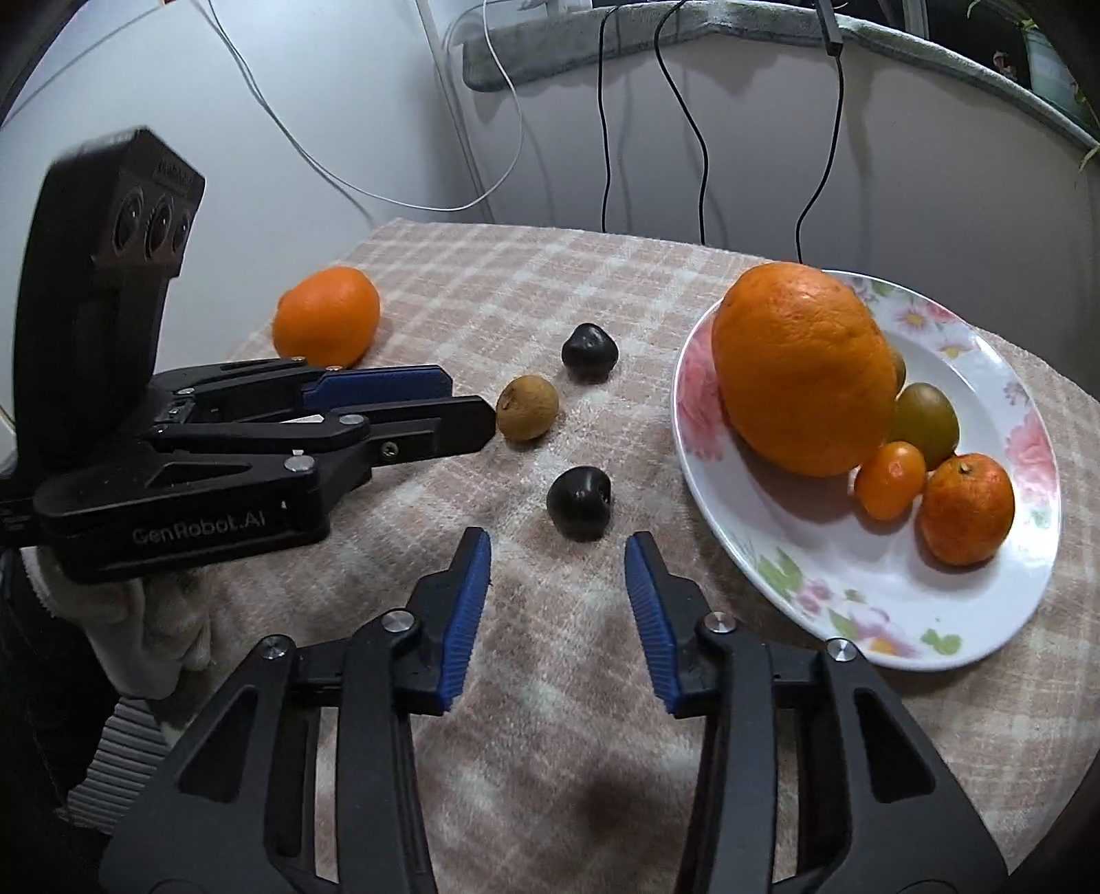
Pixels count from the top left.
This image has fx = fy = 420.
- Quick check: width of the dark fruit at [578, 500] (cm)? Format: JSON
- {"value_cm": 2}
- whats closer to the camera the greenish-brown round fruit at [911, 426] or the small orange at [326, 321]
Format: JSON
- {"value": "greenish-brown round fruit"}
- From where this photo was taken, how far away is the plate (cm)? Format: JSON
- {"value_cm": 10}
